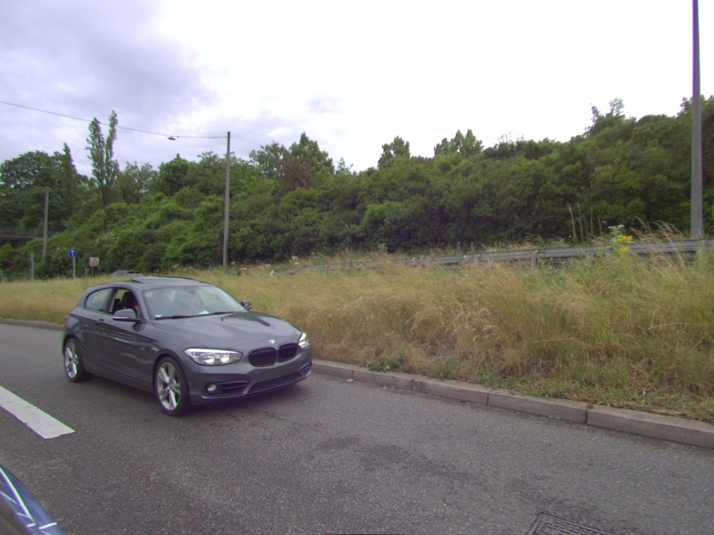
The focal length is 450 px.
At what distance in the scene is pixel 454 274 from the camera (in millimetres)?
8730

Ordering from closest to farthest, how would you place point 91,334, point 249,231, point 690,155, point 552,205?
point 91,334, point 690,155, point 552,205, point 249,231

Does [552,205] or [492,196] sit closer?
[552,205]

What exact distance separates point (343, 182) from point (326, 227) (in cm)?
686

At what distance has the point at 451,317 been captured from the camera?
7.00 m

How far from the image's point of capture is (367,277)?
10.3m

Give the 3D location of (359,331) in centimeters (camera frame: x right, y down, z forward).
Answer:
(5, 104, 741)

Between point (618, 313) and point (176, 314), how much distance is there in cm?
562

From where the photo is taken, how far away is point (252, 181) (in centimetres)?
5122

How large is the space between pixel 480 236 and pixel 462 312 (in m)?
18.9

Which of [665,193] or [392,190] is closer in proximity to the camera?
[665,193]

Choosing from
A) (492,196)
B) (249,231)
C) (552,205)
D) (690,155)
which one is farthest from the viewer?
(249,231)

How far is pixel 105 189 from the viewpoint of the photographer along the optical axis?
66.0 m

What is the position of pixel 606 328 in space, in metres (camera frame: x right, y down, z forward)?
(2.89, 0.69, 5.10)

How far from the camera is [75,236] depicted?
59.3m

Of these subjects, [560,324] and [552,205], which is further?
[552,205]

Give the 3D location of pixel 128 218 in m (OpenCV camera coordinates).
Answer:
(-26.58, -5.51, 52.28)

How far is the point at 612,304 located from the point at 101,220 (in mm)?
65736

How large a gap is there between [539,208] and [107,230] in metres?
47.6

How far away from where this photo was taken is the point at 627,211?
64.0 ft

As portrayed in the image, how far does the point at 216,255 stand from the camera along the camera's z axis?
1509 inches

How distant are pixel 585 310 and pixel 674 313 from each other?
3.11ft

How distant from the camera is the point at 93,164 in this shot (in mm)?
64986
